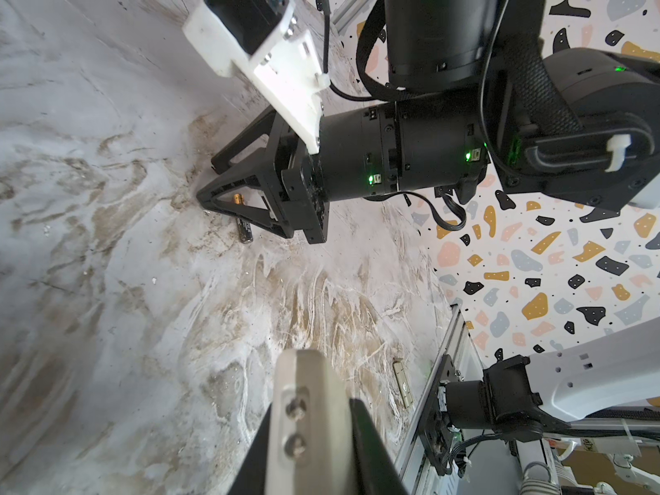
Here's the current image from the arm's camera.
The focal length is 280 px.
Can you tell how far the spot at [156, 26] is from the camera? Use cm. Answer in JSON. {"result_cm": 25.3}
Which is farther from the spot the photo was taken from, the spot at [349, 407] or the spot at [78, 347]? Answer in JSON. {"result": "spot at [78, 347]"}
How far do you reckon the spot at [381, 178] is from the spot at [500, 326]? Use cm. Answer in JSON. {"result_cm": 66.7}
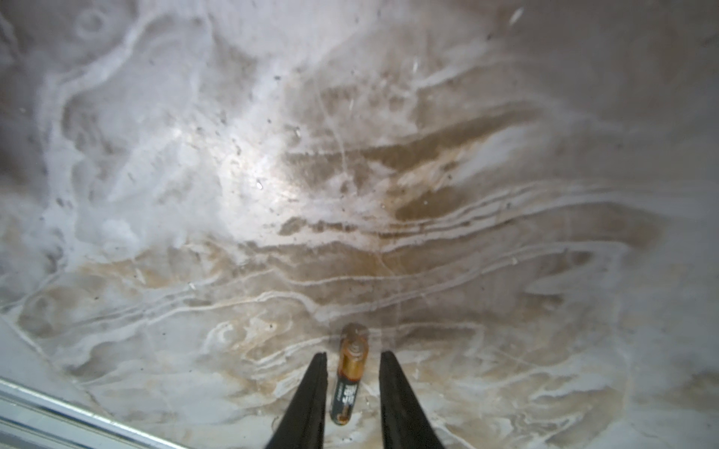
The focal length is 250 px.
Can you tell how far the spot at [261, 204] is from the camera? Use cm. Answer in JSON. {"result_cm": 7.8}
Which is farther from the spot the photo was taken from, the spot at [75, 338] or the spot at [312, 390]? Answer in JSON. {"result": "spot at [75, 338]"}
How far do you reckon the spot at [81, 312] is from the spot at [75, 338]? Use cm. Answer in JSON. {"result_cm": 1.8}
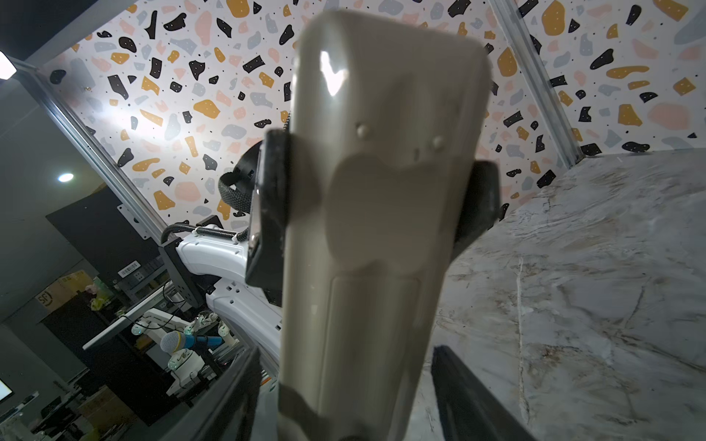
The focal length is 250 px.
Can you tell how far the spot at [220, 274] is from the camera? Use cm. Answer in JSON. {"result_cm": 38.2}
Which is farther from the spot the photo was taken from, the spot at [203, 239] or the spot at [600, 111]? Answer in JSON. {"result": "spot at [600, 111]"}
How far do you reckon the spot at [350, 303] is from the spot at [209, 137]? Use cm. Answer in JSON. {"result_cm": 71.5}
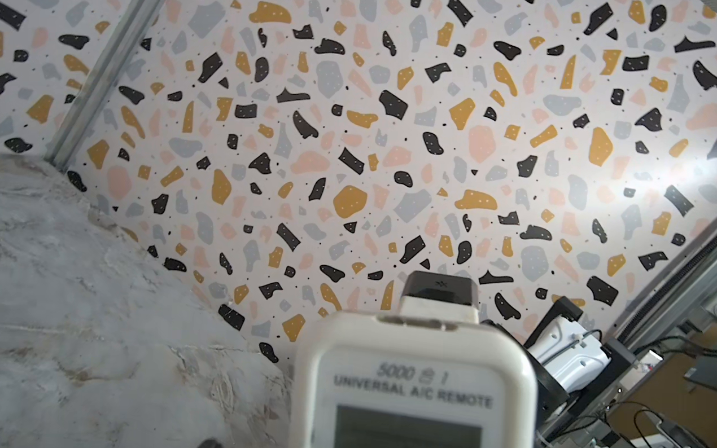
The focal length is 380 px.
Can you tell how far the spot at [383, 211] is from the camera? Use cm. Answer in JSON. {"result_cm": 72.9}
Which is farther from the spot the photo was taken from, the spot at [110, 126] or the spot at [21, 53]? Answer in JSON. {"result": "spot at [110, 126]"}
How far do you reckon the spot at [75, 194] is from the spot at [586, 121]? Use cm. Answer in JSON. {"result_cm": 92.4}
